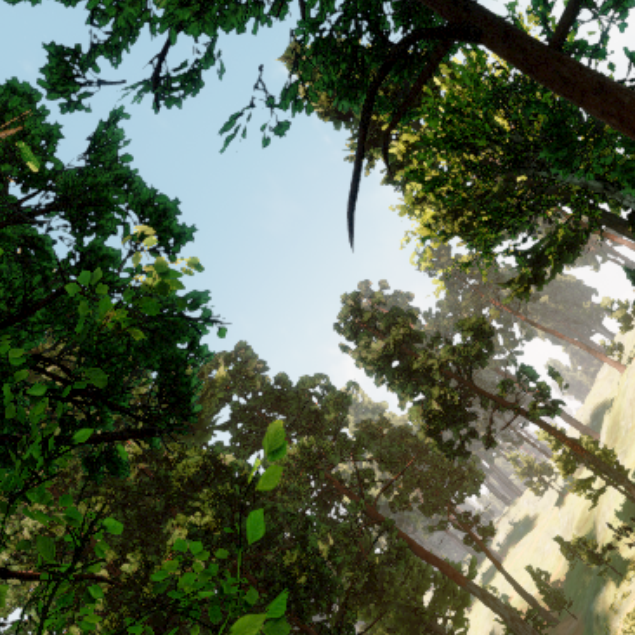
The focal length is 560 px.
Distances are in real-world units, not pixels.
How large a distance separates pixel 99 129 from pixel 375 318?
25416 mm

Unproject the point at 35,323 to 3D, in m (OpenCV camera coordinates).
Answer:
(-6.13, 0.17, 13.36)

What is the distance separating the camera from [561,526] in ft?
204

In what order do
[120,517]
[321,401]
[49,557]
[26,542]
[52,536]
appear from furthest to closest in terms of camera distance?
[321,401]
[120,517]
[52,536]
[49,557]
[26,542]

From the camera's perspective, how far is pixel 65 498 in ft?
15.1

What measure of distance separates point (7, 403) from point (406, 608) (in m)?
41.8

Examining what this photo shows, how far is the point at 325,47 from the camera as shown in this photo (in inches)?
474

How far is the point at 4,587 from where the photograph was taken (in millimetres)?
3784

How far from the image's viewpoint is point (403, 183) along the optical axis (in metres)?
32.5

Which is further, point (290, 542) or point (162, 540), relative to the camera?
point (290, 542)

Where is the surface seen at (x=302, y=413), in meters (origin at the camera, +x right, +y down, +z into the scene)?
(-0.88, 7.98, 45.86)

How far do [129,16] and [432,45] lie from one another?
822 centimetres

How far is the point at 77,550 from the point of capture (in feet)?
15.6

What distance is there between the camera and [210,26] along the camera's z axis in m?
6.90

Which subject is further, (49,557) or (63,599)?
(63,599)

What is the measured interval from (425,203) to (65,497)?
90.3 ft

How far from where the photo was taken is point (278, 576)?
24.6m

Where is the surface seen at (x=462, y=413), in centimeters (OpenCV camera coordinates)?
(892, 587, 3254)

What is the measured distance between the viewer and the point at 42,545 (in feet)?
14.9

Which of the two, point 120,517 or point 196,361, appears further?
point 120,517

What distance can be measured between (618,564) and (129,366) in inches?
1392

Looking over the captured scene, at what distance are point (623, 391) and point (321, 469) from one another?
1296 inches

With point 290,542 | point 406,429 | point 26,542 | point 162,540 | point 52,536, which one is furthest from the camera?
point 406,429
